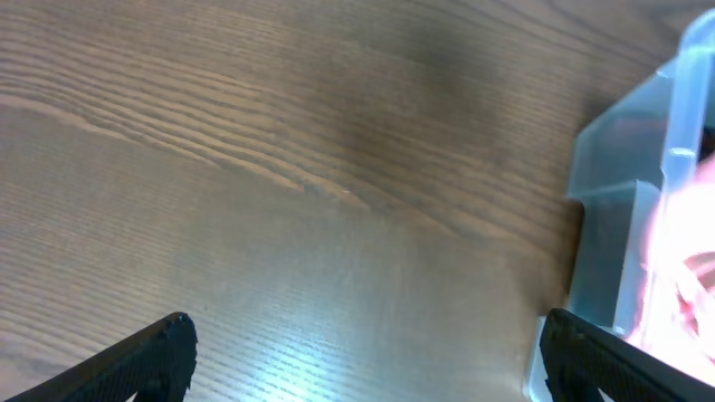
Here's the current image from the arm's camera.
Report the depth value at the point at (348, 179). (Unit: cm)
31.0 cm
Looking at this photo, what's the depth of the point at (136, 101), in cm?
31.8 cm
Does the point at (484, 197) sit beyond the 70 cm mark from the camera?
Nope
Please tell me the depth of the point at (58, 191) as seen from the camera. (Unit: cm)
30.5 cm
Estimate the distance that separates the point at (136, 101) and the point at (156, 236). (Unit: cm)
12.2 cm
